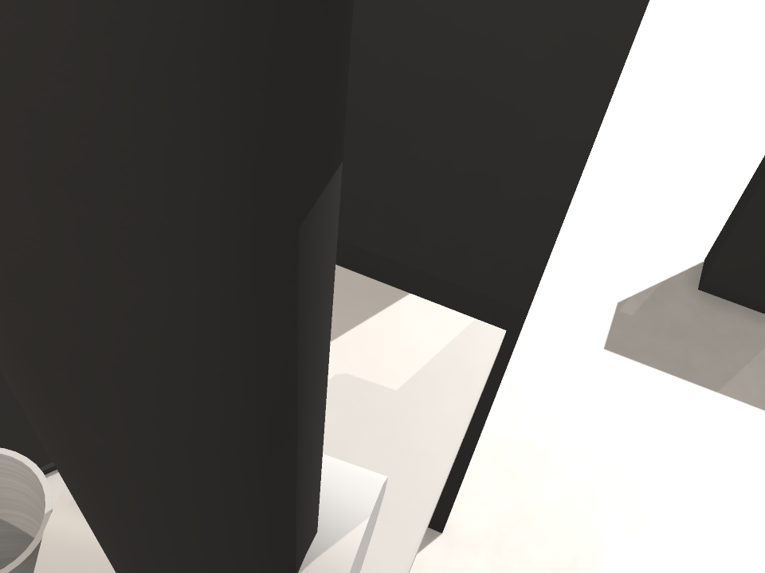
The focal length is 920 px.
proximity winner the spot at column 53, row 484 vs the spot at column 307, row 259 = The spot at column 307, row 259
the spot at column 34, row 361 camera distance = 171 mm
the spot at column 1, row 571 depth value = 398 mm
the spot at column 103, row 44 distance from lens = 106 mm
dist the spot at column 34, row 361 to the spot at column 307, row 259 = 54 mm
distance camera to the spot at column 147, row 126 = 118 mm
camera depth of the spot at column 25, row 449 = 554 mm
range the spot at column 53, row 484 to the spot at column 1, row 571 = 156 mm
